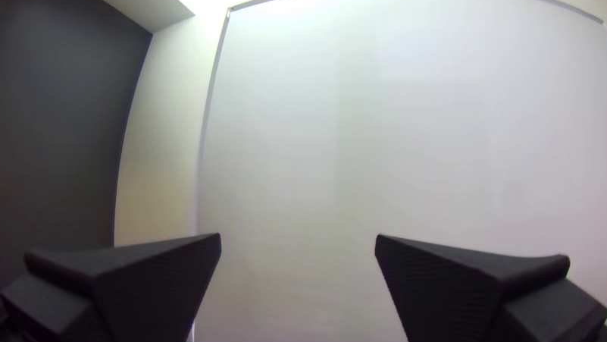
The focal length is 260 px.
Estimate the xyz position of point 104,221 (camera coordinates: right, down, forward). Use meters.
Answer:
(-0.908, 0.227, 0.930)

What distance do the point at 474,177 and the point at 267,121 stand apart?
0.630m

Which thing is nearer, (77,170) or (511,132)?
(511,132)

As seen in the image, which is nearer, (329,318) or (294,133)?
(329,318)

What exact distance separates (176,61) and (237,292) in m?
0.994

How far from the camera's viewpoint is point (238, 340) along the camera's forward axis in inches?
27.49

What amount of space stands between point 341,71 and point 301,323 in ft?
2.470

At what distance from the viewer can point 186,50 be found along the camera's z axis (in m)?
1.007

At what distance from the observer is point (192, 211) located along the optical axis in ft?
2.739

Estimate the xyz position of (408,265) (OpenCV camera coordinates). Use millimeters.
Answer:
(36, 32, 80)

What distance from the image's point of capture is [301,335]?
65.0cm

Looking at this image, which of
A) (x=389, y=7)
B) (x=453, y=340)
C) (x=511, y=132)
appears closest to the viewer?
(x=453, y=340)

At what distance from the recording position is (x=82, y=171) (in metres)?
0.821

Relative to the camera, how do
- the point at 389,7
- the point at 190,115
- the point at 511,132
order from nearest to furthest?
the point at 511,132, the point at 389,7, the point at 190,115

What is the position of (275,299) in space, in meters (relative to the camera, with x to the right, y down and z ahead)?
(-0.080, 0.376, 0.695)

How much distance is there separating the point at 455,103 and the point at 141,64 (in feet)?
4.657

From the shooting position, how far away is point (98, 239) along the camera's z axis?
885mm

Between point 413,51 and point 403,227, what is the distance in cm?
51.7

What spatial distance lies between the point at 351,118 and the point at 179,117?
665 mm

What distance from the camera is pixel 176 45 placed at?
1041 millimetres

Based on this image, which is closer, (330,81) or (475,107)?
(475,107)

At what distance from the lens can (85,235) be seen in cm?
81.2

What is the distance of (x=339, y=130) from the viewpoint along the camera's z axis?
28.46 inches
